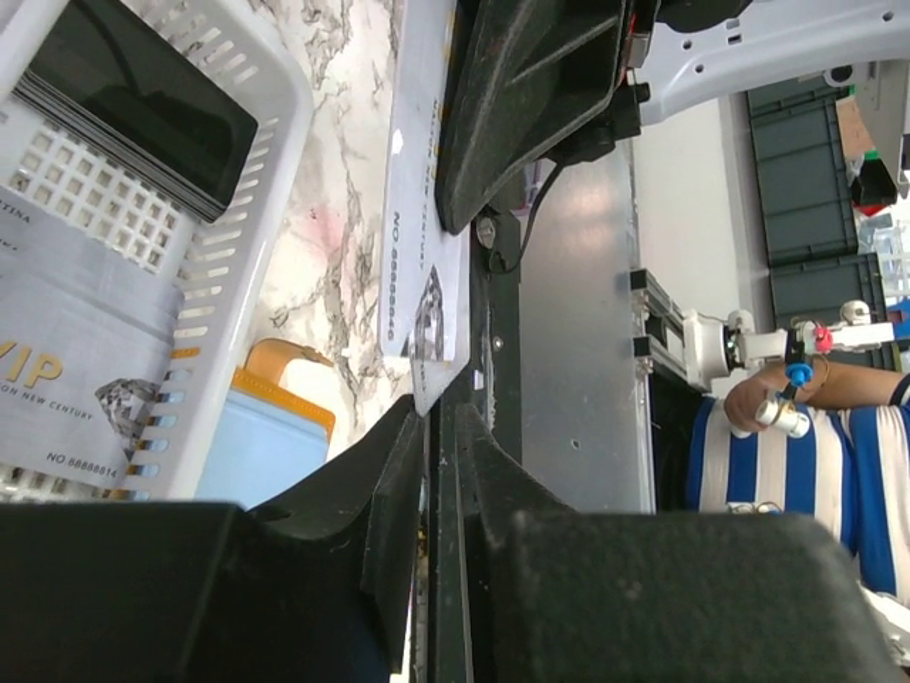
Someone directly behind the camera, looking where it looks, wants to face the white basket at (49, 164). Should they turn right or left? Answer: Left.
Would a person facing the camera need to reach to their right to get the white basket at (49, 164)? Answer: Yes.
